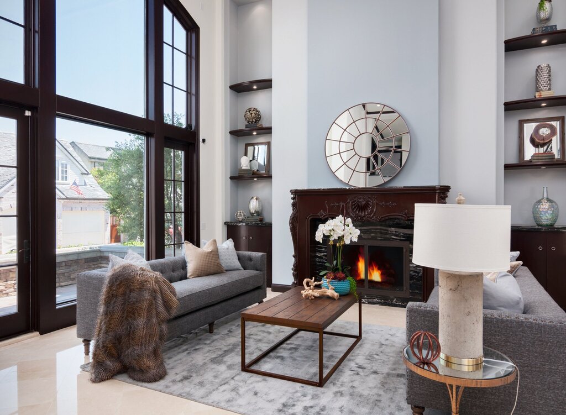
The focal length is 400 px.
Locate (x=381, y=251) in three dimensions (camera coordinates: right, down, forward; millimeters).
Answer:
(1229, 551, 4938)

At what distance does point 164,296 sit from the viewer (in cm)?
288

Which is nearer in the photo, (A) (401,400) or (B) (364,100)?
(A) (401,400)

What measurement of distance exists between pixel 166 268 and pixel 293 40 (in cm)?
352

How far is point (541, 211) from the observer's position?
14.5 ft

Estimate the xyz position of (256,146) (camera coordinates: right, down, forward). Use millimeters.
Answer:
(-420, -953, 6211)

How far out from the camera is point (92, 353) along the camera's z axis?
2793mm

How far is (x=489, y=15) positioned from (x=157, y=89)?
4017mm

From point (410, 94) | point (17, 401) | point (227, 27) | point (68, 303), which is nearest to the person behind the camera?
point (17, 401)

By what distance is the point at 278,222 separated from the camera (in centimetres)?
551

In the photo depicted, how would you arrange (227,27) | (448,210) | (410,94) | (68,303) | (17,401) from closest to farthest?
(448,210) < (17,401) < (68,303) < (410,94) < (227,27)

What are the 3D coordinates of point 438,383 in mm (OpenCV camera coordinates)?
(793, 896, 2020)

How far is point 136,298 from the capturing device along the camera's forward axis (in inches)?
108

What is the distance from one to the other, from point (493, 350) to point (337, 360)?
1.39 meters

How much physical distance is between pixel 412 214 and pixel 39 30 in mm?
4168

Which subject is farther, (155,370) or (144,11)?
(144,11)

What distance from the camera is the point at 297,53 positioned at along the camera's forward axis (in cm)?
539

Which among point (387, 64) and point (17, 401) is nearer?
point (17, 401)

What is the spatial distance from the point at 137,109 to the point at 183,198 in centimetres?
136

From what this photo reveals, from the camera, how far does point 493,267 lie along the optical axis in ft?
5.19

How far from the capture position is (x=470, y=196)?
458 centimetres

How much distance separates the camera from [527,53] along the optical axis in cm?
470

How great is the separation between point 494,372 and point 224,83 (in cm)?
546
